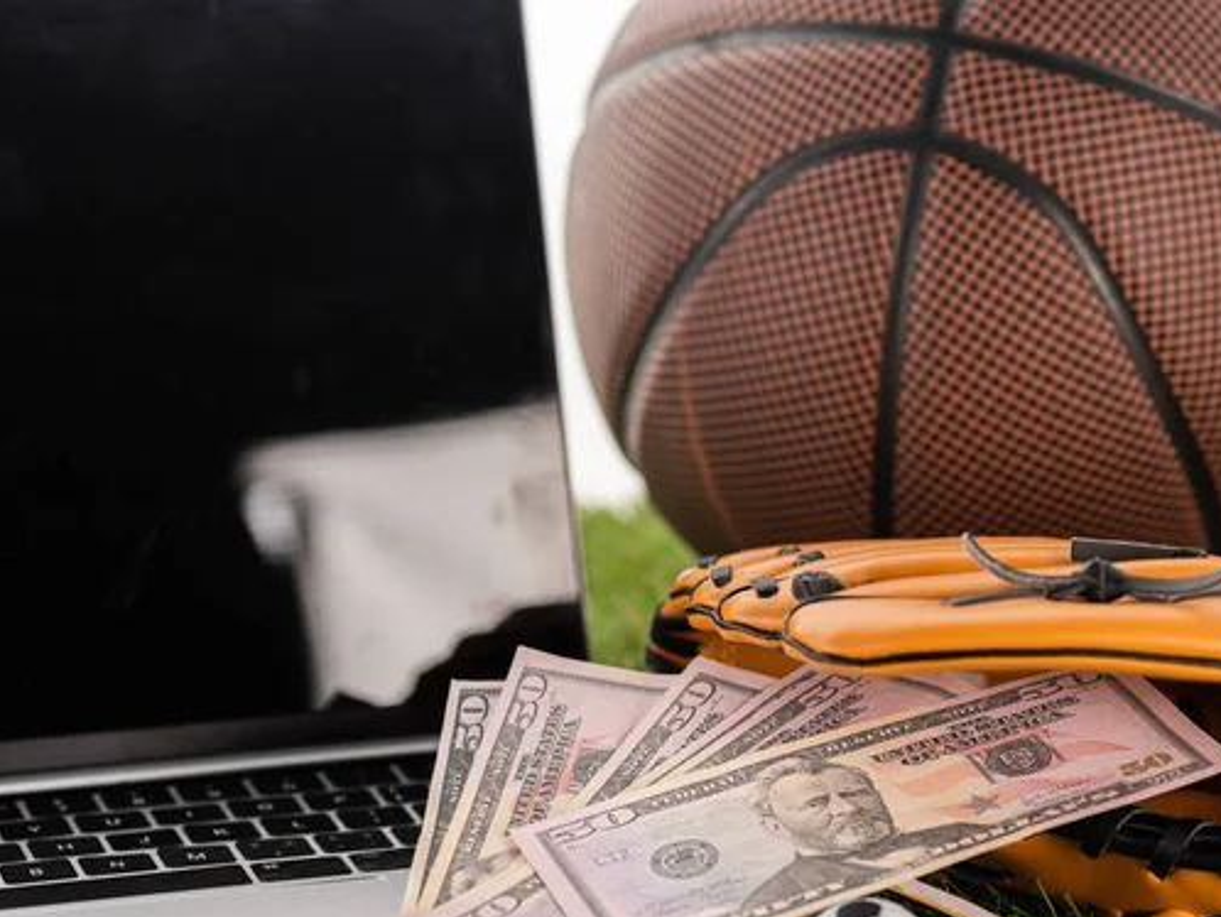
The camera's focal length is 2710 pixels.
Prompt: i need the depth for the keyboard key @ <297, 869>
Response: 48.3 cm

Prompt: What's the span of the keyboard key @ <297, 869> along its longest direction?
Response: 1.7 cm

